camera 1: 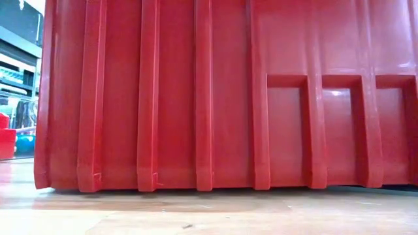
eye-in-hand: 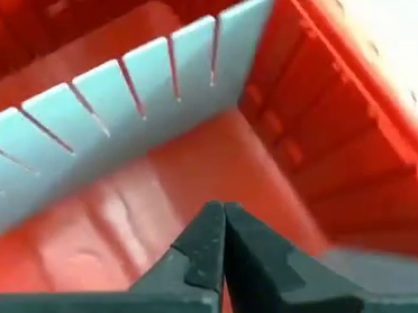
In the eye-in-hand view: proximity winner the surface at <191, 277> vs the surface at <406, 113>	surface at <191, 277>
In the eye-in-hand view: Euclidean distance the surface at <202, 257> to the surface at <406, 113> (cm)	14.5
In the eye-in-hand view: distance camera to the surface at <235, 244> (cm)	8.5
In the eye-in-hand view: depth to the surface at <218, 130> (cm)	34.0
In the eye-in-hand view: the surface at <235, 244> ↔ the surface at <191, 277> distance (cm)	2.5
